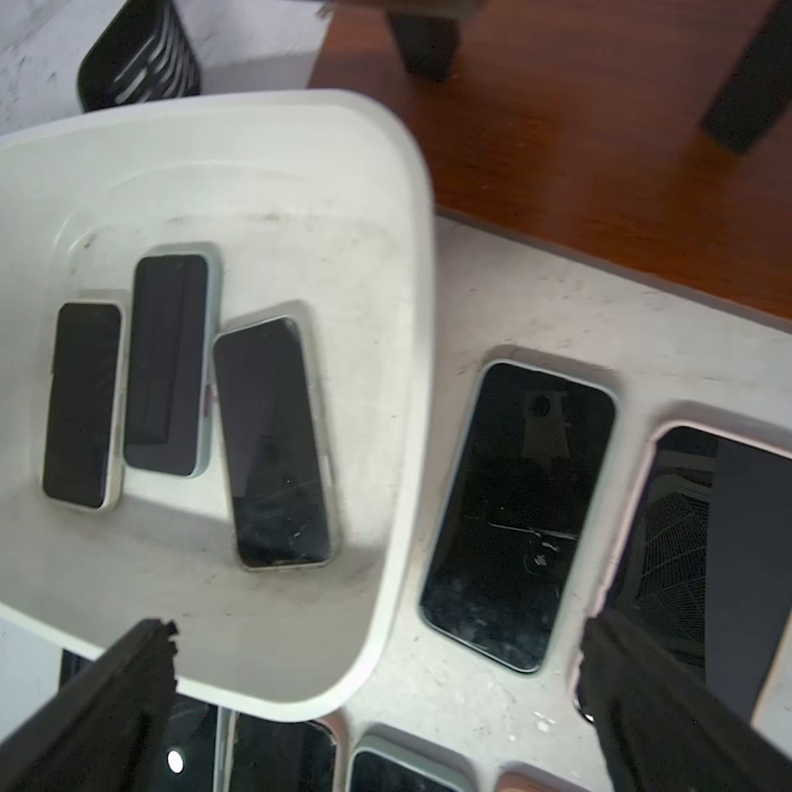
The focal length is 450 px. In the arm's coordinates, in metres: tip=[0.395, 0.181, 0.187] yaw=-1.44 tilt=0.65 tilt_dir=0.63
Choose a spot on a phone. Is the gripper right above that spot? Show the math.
Phone: pixel (278, 468)
Where the gripper would land: (478, 514)
Offset right in the image ≈ -0.128 m
Offset up in the image ≈ 0.020 m
Image right, in the arm's axes = (cos(yaw), sin(yaw)) = (cos(-1.44), sin(-1.44)) = (0.130, -0.991)
Image up, in the arm's axes = (-sin(yaw), cos(yaw)) = (0.991, 0.130)
Move = offset right × image right + offset up × image up = -0.128 × (0.130, -0.991) + 0.020 × (0.991, 0.130) = (0.003, 0.129) m
Goal = tip + move = (0.395, 0.181) + (0.003, 0.129) = (0.398, 0.310) m
Distance to move = √(0.003² + 0.129²) = 0.129 m
Lined up (within 0.02 m)? 0.129 ≥ 0.02, so no
